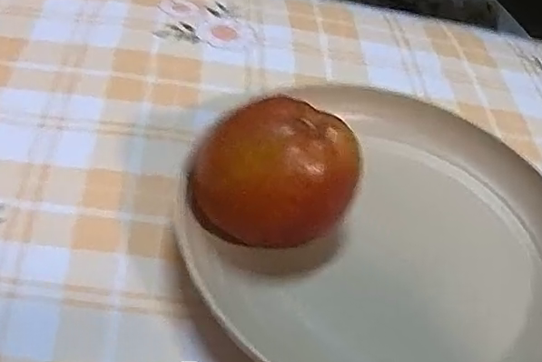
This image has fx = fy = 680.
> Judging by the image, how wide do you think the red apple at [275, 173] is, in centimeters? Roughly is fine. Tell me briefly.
From the image, the width of the red apple at [275, 173] is estimated at 6 cm.
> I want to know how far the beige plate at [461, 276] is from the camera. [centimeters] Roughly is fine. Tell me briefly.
In this image, the depth of the beige plate at [461, 276] is roughly 31 cm.
